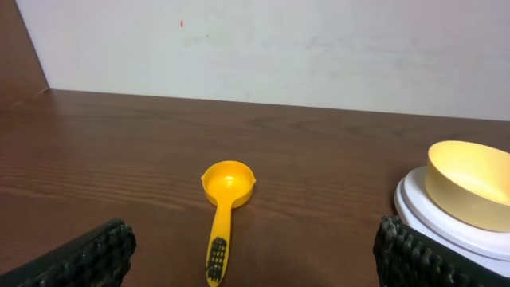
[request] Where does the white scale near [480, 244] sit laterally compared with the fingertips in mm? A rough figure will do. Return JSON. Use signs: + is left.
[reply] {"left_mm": -220}
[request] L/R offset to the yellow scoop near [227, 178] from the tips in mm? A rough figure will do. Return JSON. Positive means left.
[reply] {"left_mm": 40}
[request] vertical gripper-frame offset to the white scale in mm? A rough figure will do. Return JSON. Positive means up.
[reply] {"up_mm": -127}
